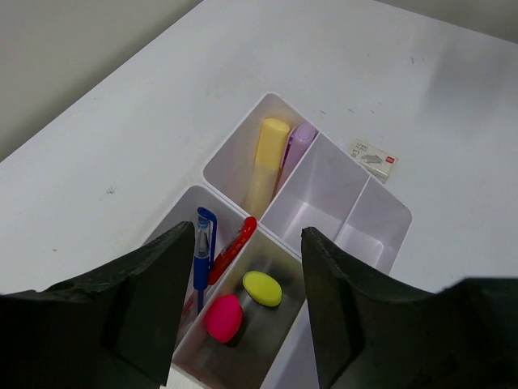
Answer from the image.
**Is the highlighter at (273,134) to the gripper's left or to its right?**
right

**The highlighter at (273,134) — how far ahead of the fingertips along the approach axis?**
12.1 cm

